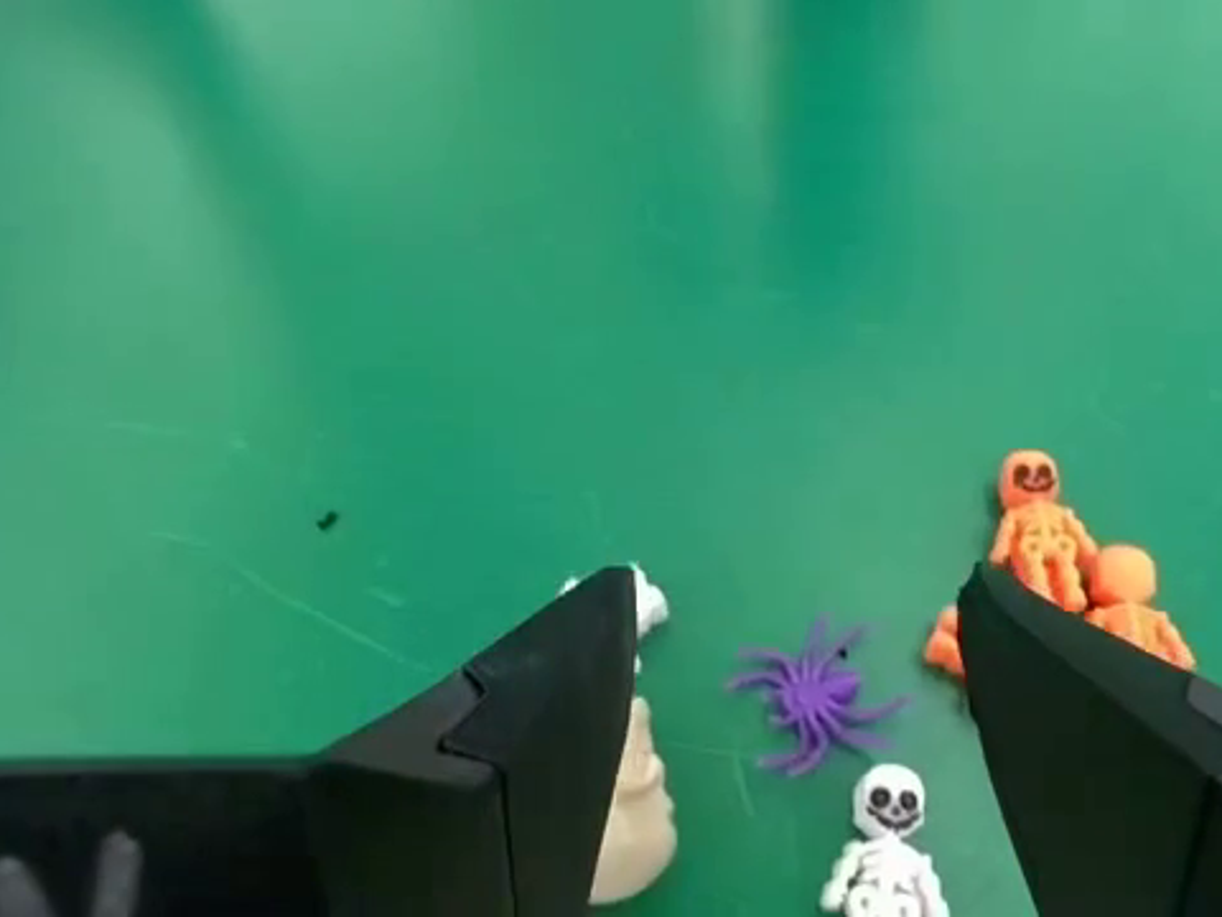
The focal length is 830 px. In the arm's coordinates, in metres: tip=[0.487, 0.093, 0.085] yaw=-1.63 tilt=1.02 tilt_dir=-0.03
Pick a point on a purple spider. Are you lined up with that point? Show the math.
Purple spider: at (800, 689)
Where the gripper would land if it went straight down: (800, 761)
Error right in the image ≈ 0.000 m
Error up in the image ≈ 0.015 m
Image right, in the arm's axes = (cos(yaw), sin(yaw)) = (cos(-1.63), sin(-1.63)) = (-0.059, -0.998)
Image up, in the arm's axes = (-sin(yaw), cos(yaw)) = (0.998, -0.059)
Move = error right × image right + error up × image up = 0.000 × (-0.059, -0.998) + 0.015 × (0.998, -0.059) = (0.015, -0.001) m
New position = tip + move = (0.487, 0.093) + (0.015, -0.001) = (0.502, 0.092) m
Distance to move = √(0.015² + (-0.001)²) = 0.015 m
Lined up (within 0.02 m)? 0.015 < 0.02, so yes
